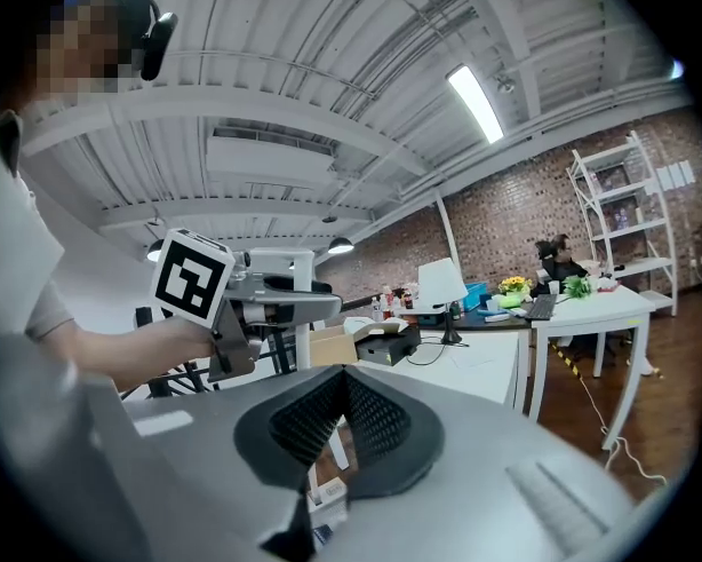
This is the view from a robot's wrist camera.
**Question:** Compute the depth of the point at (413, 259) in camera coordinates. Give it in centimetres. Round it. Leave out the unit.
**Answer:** 359

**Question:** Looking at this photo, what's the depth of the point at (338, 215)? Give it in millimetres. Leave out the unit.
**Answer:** 3718

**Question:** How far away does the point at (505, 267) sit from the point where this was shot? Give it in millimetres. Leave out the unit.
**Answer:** 2200

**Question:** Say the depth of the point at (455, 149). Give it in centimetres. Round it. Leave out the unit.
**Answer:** 228

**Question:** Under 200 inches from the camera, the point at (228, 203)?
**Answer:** yep

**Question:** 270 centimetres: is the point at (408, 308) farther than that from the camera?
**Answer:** nope

